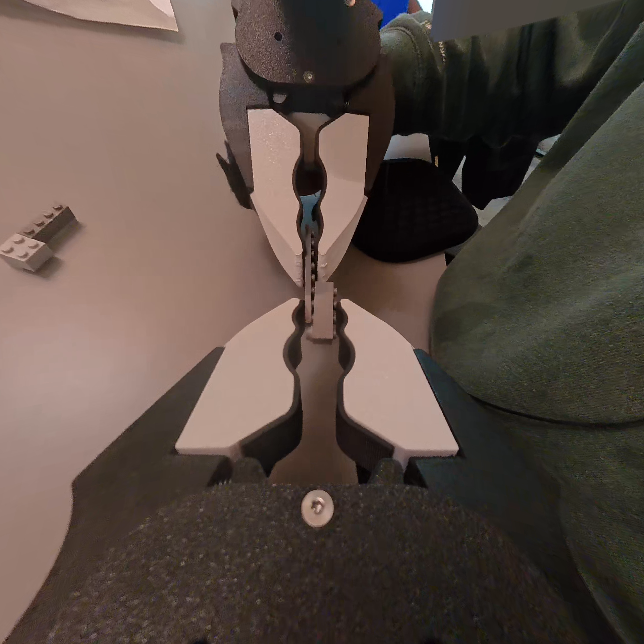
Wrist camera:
From the look of it, the green cushion @ (543, 313) is six inches from the camera.
Relative to the camera, the surface at (550, 473) sits at a depth of five inches.
Relative to the camera, the surface at (92, 235) sits at a depth of seven inches.
Straight-line distance, the green cushion @ (543, 313) to the surface at (610, 39): ten inches.
The Euclidean distance from the surface at (550, 473) to the surface at (67, 419) measures nine inches.
